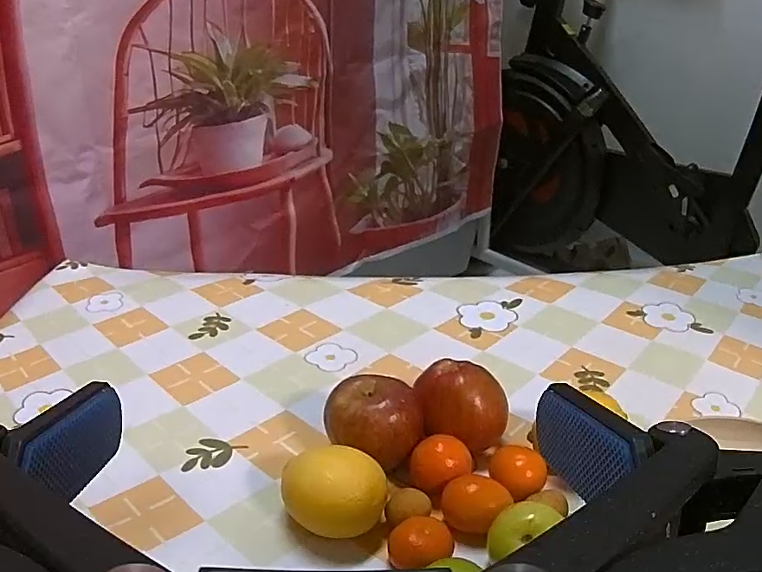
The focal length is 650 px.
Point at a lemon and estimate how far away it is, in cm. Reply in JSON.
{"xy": [332, 485], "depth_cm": 34.4}
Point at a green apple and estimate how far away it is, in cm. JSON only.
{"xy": [524, 521], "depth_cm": 31.3}
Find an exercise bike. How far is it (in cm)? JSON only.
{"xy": [563, 180], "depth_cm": 150.3}
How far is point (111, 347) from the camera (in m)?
0.557
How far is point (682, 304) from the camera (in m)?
0.584
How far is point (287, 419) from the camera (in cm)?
47.0
